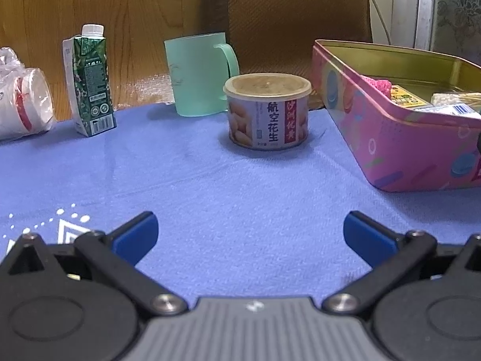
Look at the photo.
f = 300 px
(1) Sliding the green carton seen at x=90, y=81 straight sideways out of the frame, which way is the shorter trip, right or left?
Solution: Left
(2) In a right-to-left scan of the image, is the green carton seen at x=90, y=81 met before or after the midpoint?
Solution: After
